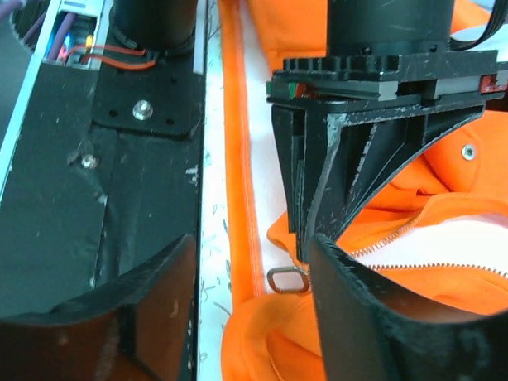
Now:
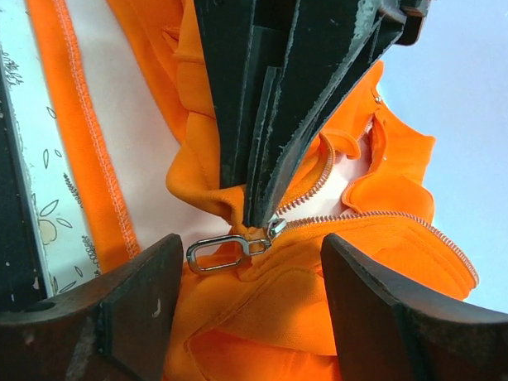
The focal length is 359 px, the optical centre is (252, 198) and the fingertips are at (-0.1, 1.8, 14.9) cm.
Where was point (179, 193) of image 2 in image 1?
[270, 234]
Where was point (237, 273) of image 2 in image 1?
[300, 294]
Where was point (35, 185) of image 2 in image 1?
[205, 225]
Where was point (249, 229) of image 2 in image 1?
[302, 264]
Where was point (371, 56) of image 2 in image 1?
[424, 140]
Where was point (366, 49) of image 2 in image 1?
[416, 136]
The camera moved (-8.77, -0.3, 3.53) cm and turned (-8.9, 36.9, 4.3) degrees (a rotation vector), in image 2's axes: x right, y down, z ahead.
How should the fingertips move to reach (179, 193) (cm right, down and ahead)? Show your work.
Same point in image 1: (270, 234)
Lens distortion: small
Without the rotation = (270, 234) rotated by (8.9, -36.9, -4.3) degrees = (11, 186)
Disparity in x = 11 - 179 = -168 px
Pixels from centre = 11 - 252 = -241 px
Depth = (focal length * move right - pixels from centre * move ahead) / disparity = (359 * (-8.77) - (-241) * 3.53) / (-168) = (-3148.43 - (-850.73)) / (-168) = -2297.7 / (-168) = 13.7 cm
Right of the camera = (x - centre x) * depth / focal length = (179 - 252) * 13.7 / 359 = -2.8 cm
Down from the camera = (y - centre y) * depth / focal length = (193 - 198) * 13.7 / 359 = -0.2 cm
Offset = (right, down, depth) - fingertips = (-2.8, -0.2, 13.7) - (-0.1, 1.8, 14.9) = (-2.7, -2.0, -1.2) cm
Between the fingers? no
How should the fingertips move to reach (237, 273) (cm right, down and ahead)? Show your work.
Same point in image 1: (300, 294)
Lens distortion: small
Without the rotation = (300, 294) rotated by (8.9, -36.9, -4.3) degrees = (59, 248)
Disparity in x = 59 - 237 = -178 px
Pixels from centre = 59 - 252 = -193 px
Depth = (focal length * move right - pixels from centre * move ahead) / disparity = (359 * (-8.77) - (-193) * 3.53) / (-178) = (-3148.43 - (-681.29)) / (-178) = -2467.14 / (-178) = 13.9 cm
Right of the camera = (x - centre x) * depth / focal length = (237 - 252) * 13.9 / 359 = -0.6 cm
Down from the camera = (y - centre y) * depth / focal length = (273 - 198) * 13.9 / 359 = 2.9 cm
Offset = (right, down, depth) - fingertips = (-0.6, 2.9, 13.9) - (-0.1, 1.8, 14.9) = (-0.5, 1.1, -1.0) cm
Between the fingers? yes
